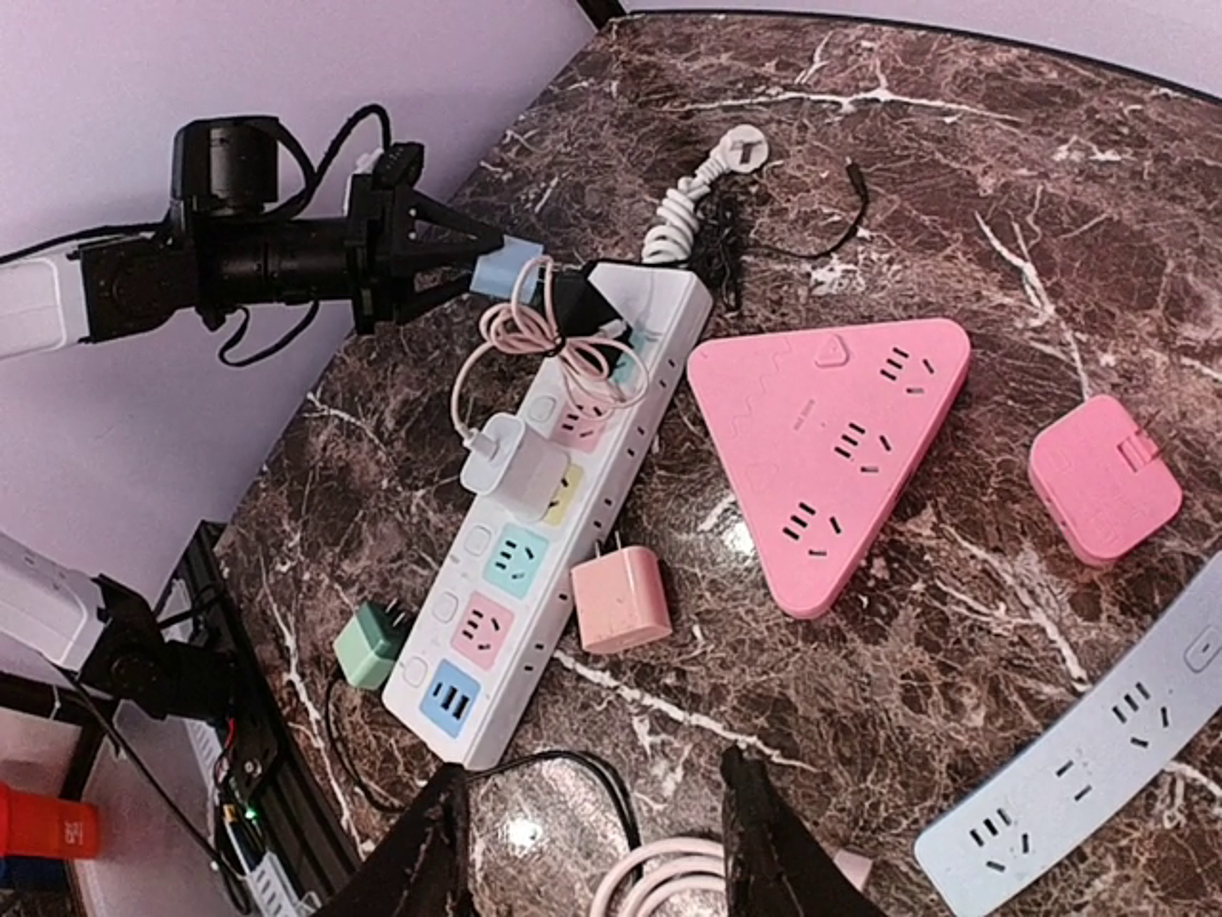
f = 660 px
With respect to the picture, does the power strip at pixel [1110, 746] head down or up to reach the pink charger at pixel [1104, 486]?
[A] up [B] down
A
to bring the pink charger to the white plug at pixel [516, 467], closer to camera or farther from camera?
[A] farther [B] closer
A
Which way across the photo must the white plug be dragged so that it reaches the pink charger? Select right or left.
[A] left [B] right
B
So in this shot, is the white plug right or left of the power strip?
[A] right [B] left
B
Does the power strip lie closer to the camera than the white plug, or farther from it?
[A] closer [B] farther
A
